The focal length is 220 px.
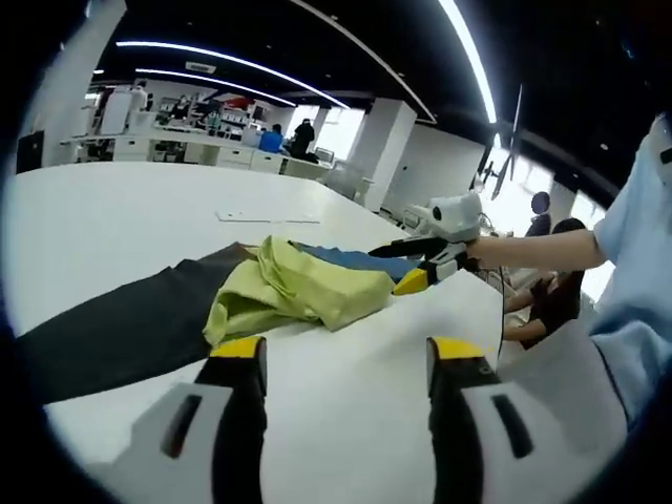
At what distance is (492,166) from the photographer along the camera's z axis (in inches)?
61.08

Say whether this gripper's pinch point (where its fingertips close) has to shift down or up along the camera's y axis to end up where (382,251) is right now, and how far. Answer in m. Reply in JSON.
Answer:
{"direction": "up", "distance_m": 0.043}

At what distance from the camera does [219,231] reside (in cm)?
37.9

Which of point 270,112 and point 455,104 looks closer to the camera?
point 455,104

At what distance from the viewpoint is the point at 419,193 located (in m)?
4.743

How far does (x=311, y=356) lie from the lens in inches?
8.66

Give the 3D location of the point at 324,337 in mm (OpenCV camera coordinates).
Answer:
(-24, 110, 253)

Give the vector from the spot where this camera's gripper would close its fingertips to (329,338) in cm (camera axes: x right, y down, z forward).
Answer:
(-1.7, 6.1, 13.0)

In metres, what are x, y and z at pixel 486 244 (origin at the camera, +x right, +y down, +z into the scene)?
(0.221, -0.005, 0.295)

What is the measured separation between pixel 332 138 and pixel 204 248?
18.710 feet

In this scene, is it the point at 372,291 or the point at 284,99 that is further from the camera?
the point at 284,99

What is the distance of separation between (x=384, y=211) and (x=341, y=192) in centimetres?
245.1

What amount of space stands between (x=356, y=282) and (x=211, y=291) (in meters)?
0.208

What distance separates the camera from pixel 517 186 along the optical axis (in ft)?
11.066

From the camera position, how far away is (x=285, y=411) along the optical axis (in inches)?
5.87

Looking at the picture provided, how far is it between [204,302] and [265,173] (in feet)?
3.035

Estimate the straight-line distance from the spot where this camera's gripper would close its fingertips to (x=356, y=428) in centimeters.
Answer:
12.0

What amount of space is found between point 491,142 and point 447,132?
429.0 centimetres

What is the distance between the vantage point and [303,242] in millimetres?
478

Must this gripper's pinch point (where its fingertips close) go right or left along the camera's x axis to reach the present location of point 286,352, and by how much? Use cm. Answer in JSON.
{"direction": "left", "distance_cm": 6.1}

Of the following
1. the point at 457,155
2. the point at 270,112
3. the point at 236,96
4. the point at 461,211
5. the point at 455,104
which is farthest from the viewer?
the point at 270,112

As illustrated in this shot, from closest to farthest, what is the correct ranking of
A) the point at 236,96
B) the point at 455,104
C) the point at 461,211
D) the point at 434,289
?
the point at 461,211 < the point at 434,289 < the point at 455,104 < the point at 236,96

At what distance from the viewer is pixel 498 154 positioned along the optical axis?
3.513 metres

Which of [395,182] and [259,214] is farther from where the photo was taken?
[395,182]

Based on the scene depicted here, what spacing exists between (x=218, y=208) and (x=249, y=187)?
27.1 centimetres

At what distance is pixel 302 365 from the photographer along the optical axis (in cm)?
20.4

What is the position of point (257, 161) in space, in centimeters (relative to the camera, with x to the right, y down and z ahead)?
(-94.4, -92.9, 213.8)
